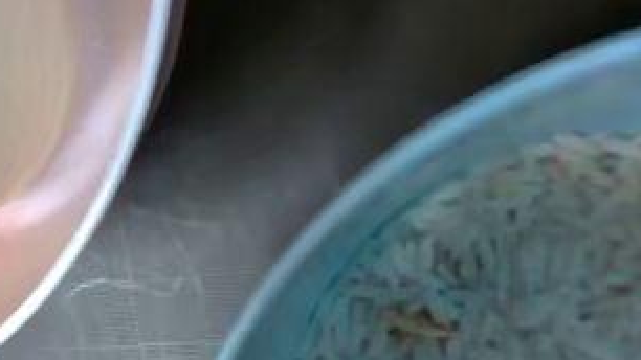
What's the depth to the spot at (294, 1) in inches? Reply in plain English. From the lens, the spot at (294, 1) is about 4.2 inches away.
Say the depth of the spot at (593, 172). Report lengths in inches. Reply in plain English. The range from the camera to the spot at (593, 172) is 4.1 inches.
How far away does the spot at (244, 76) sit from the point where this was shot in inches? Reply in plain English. The estimated depth of the spot at (244, 76) from the camera is 4.3 inches.
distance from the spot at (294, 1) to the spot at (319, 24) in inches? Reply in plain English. The 3D distance between the spot at (294, 1) and the spot at (319, 24) comes to 0.2 inches.
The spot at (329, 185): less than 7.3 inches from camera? yep
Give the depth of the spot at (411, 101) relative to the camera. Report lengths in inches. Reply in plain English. The camera sees the spot at (411, 101) at a depth of 4.3 inches.
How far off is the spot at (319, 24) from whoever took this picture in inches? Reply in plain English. Along the camera's viewing axis, the spot at (319, 24) is 4.2 inches out.
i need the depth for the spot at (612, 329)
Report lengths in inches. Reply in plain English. The depth of the spot at (612, 329) is 4.2 inches.
